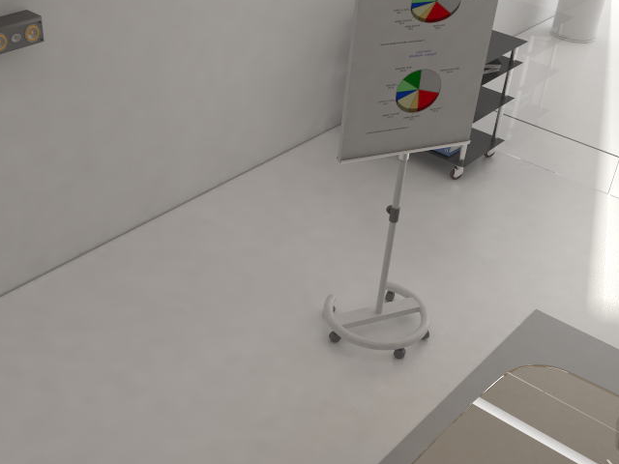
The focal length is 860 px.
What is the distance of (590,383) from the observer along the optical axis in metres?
3.12

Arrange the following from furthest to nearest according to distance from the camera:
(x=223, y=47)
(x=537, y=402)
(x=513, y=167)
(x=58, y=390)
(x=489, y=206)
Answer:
(x=513, y=167) → (x=489, y=206) → (x=223, y=47) → (x=58, y=390) → (x=537, y=402)

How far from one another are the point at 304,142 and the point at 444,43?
8.30 ft

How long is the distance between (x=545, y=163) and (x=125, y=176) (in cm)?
294

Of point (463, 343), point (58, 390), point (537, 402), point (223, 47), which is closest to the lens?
point (537, 402)

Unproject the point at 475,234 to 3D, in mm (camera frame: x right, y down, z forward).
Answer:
(1012, 16, 5255)

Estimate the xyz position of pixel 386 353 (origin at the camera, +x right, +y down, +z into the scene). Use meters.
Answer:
(0.38, 0.61, 4.27)

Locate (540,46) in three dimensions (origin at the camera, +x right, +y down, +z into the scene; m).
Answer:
(1.51, -1.21, 5.70)

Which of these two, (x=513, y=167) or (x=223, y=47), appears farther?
(x=513, y=167)

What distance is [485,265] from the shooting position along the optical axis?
4.98 m

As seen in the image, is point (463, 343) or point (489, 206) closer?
point (463, 343)

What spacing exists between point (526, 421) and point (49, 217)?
2.70 metres

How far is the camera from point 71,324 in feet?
14.0

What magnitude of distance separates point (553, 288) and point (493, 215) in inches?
30.6

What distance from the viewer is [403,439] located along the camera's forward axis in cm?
378

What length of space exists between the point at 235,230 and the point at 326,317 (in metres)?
1.03

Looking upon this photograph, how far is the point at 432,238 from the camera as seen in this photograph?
5.18 m

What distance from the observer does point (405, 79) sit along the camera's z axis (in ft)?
11.9

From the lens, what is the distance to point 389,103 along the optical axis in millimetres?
3666

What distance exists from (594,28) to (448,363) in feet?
8.23

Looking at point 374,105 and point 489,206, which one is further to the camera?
point 489,206

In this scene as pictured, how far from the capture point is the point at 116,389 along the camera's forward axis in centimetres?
391

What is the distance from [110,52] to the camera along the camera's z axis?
435cm
